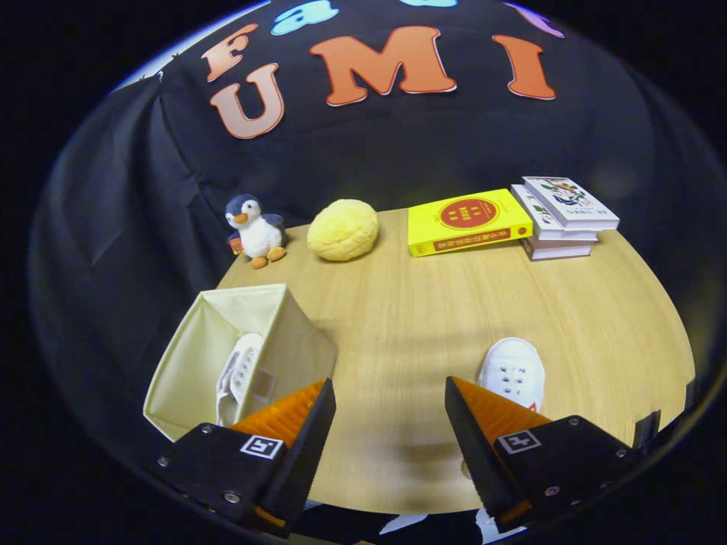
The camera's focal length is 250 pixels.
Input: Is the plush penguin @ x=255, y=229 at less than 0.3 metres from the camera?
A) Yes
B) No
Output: B
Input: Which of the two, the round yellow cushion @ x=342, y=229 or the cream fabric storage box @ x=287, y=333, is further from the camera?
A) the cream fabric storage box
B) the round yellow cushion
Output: B
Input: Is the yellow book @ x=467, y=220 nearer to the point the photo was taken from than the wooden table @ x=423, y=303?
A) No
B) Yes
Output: A
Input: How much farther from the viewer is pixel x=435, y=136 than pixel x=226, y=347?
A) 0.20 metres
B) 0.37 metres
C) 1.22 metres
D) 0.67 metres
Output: A
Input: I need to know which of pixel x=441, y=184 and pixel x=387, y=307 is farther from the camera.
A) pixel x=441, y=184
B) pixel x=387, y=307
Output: A
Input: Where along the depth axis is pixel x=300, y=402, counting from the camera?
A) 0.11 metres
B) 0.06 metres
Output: A
